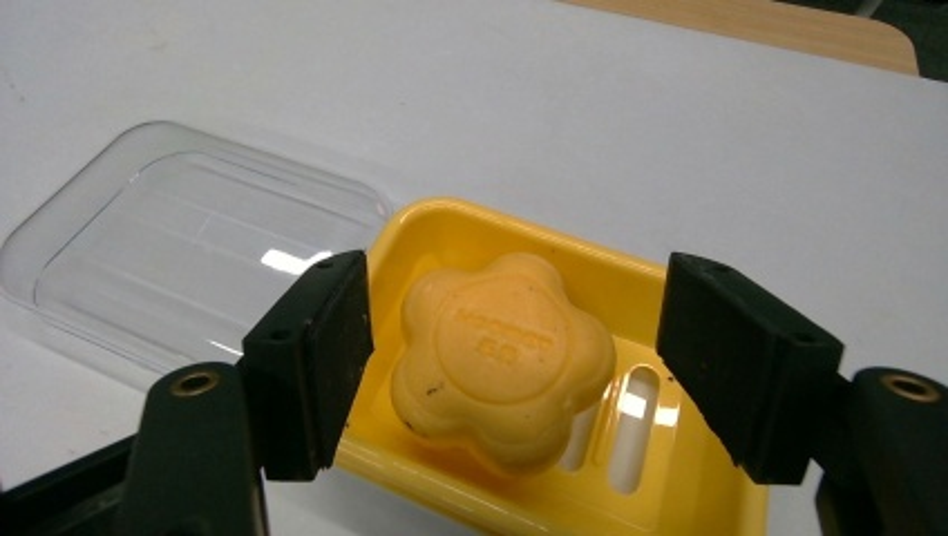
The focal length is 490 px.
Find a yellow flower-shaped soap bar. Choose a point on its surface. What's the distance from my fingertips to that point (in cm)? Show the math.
Where the fingertips would meet: at (511, 305), depth ≈ 11.2 cm
Yellow flower-shaped soap bar: at (504, 367), depth ≈ 12.8 cm
Forward = object depth - fingertip depth = 12.8 - 11.2 = 1.6 cm
Right of the fingertips ≈ -0.1 cm
Down from the fingertips ≈ 1.8 cm
Straight-line distance = √(forward² + right² + down²) = √(1.6² + (-0.1)² + 1.8²) = 2.4 cm
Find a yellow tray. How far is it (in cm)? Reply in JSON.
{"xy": [696, 496], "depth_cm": 14.0}
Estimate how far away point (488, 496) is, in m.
0.12
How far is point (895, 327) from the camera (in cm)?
18.8
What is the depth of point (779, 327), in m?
0.07
